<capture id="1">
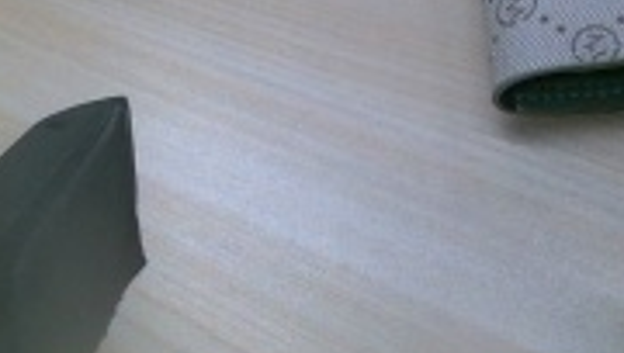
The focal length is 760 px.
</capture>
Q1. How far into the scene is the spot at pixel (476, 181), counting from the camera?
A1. 152mm.

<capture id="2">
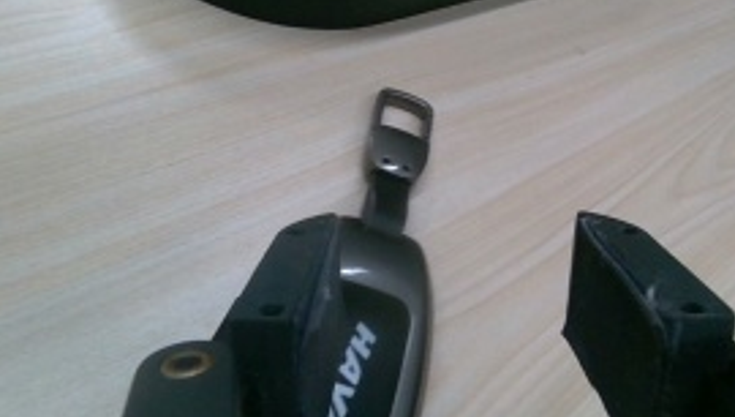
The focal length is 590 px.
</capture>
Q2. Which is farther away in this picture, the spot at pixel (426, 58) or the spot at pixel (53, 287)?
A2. The spot at pixel (426, 58).

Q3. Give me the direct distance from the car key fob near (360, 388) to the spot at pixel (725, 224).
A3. 179mm.

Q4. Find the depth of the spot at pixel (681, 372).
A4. 69mm.

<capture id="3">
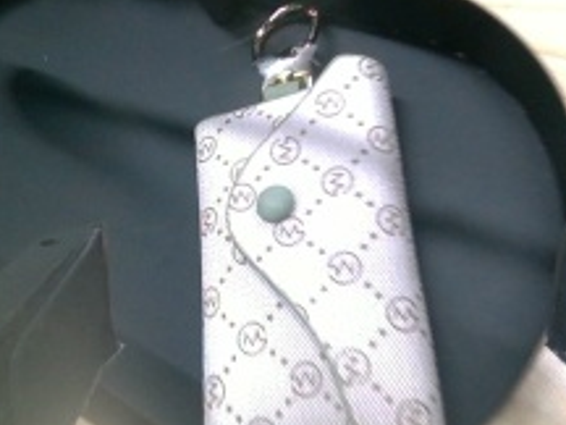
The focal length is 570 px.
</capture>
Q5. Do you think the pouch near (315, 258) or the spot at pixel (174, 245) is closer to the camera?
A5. The pouch near (315, 258).

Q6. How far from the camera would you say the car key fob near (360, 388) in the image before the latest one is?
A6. 142mm.

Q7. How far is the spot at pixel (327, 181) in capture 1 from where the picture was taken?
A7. 161mm.

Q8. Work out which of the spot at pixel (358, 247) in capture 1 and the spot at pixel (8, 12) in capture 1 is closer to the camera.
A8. The spot at pixel (358, 247) in capture 1.

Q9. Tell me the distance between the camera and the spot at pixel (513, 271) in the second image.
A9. 190mm.

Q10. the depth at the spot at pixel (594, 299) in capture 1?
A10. 136mm.

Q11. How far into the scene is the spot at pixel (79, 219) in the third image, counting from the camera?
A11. 212mm.

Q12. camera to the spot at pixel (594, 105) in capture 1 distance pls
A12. 148mm.

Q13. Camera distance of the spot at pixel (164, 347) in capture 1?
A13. 154mm.

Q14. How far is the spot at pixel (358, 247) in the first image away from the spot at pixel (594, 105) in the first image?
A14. 55mm.

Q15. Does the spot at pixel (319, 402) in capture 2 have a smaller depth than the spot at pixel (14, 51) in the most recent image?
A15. Yep.

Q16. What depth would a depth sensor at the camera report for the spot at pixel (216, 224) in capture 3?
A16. 166mm.

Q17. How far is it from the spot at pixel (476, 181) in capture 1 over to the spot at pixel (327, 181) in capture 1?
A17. 31mm.

